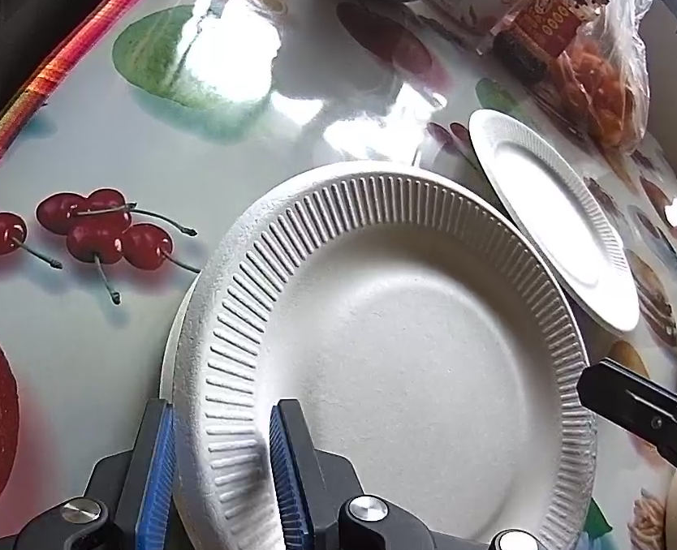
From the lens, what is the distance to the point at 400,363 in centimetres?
16.6

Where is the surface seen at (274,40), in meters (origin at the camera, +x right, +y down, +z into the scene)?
(-0.031, -0.137, 0.269)

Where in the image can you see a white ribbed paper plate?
(393,393)

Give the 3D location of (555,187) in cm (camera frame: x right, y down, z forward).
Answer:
(17.0, -6.5, 35.5)

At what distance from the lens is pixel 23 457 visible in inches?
4.40

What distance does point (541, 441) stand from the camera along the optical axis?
0.184m

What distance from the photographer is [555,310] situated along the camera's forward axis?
20.3 cm

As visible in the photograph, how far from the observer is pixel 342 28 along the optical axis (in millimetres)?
320

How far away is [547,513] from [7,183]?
0.776 ft

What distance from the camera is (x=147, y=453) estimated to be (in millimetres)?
91

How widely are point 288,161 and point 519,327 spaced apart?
0.406 ft

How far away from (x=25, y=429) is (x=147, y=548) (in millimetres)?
74

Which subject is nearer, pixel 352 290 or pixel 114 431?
pixel 114 431

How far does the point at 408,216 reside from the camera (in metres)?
0.184

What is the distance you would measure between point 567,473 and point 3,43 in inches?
17.53

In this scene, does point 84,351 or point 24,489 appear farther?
point 84,351

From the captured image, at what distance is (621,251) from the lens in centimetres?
35.2

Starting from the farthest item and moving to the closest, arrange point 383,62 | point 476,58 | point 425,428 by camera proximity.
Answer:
point 476,58
point 383,62
point 425,428
